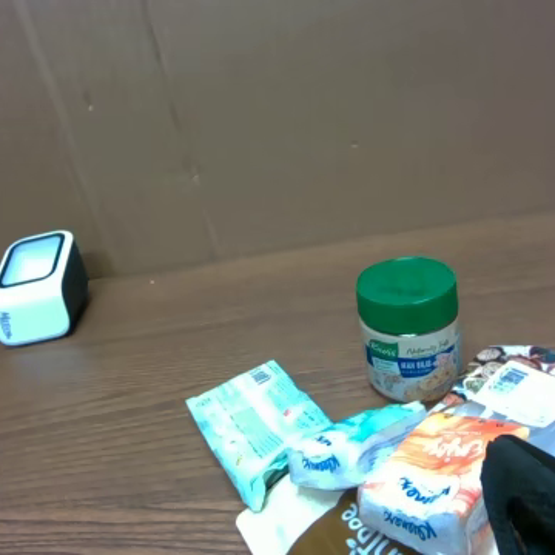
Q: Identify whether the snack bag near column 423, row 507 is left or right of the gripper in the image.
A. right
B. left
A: A
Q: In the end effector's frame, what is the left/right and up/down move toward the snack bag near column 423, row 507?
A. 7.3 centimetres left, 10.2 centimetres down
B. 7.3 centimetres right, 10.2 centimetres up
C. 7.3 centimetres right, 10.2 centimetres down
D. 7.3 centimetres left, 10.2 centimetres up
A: C
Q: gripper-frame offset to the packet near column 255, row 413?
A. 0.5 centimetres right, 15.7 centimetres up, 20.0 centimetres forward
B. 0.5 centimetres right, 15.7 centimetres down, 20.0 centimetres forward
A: B
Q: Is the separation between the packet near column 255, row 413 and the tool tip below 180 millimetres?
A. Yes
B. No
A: B
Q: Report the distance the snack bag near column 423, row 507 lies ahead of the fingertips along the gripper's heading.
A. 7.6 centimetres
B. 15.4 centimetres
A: A
